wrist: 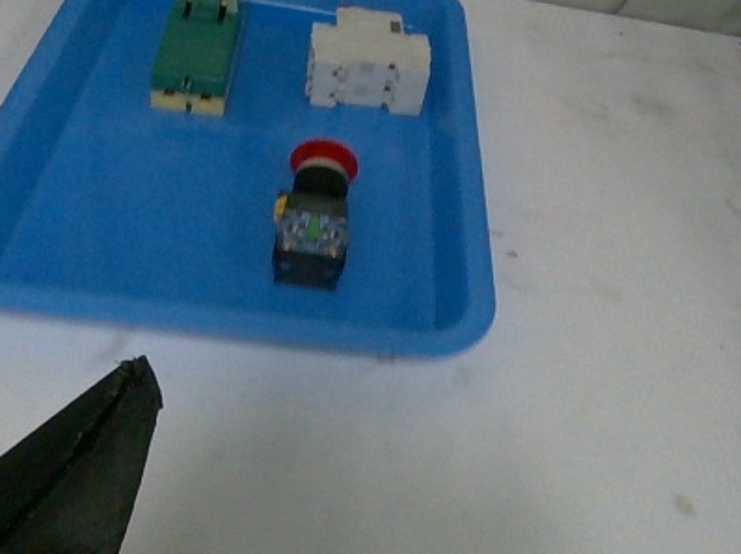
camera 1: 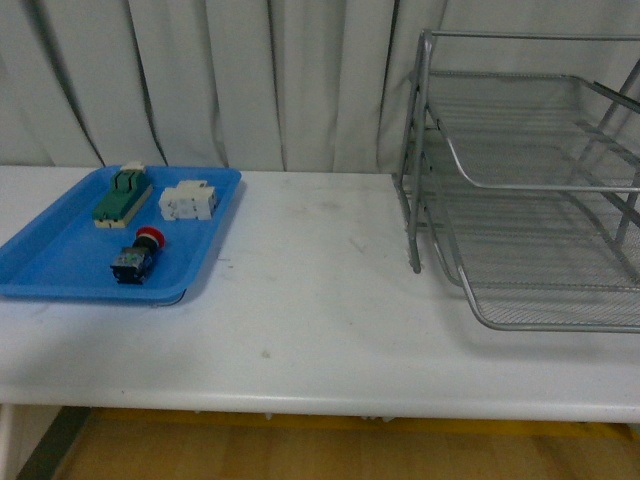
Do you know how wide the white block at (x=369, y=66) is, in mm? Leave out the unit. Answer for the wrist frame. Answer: 76
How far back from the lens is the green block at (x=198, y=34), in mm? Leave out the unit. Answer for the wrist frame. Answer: 459
